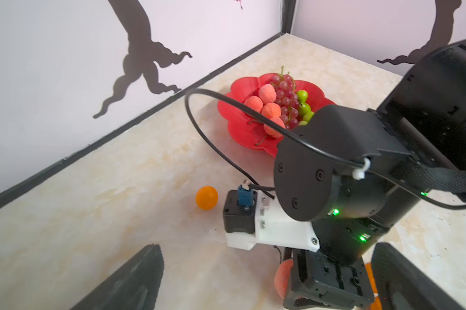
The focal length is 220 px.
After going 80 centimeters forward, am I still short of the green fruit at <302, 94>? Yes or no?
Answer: No
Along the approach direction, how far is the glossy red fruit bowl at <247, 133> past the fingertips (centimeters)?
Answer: 34.3 centimeters
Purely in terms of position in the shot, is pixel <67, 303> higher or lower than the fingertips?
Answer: Lower
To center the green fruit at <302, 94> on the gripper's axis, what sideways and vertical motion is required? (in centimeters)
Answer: 9.2 centimeters to the right, 7.2 centimeters down
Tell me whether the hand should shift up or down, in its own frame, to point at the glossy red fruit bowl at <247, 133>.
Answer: Down
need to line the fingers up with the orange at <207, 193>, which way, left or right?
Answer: Left
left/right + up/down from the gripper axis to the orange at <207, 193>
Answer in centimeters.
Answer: 8.3 centimeters to the left, 14.0 centimeters down
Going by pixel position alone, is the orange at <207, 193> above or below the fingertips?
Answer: Above
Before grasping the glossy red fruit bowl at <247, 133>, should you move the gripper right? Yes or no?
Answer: No
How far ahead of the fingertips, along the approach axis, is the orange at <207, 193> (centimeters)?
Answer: 19.6 centimeters
